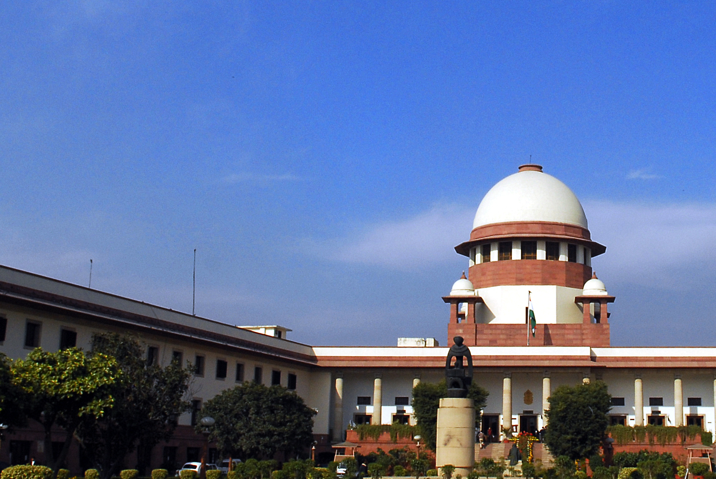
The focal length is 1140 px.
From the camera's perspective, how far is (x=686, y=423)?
61845 mm

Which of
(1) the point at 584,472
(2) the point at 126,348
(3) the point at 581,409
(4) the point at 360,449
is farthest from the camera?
(4) the point at 360,449

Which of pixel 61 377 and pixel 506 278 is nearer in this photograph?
pixel 61 377

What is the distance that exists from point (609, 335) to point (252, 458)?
24.3m

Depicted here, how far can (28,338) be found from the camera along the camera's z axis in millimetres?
44820

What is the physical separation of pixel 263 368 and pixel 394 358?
24.9 ft

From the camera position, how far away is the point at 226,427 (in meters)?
46.7

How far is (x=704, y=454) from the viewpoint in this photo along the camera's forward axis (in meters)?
54.0

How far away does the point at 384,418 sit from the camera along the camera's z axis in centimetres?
6643

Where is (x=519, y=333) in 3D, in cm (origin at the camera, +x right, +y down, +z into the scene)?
(882, 511, 6203)

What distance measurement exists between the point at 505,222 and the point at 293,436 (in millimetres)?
23172

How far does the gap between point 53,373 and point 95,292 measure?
1526 centimetres

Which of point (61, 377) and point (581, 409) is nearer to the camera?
point (61, 377)

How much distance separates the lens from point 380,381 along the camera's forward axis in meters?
66.4

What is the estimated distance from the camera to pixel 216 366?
58.4 metres

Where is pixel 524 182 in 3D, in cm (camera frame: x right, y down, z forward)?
(984, -332, 6647)

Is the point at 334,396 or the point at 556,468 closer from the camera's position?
the point at 556,468

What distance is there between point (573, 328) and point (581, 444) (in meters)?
15.7

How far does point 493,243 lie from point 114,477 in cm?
2970

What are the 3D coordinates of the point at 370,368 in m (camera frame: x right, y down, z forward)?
(0.87, 7.27, 66.25)

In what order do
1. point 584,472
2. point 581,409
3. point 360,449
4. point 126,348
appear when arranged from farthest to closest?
point 360,449, point 581,409, point 126,348, point 584,472

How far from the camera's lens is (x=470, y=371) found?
32226mm

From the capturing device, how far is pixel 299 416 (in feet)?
156
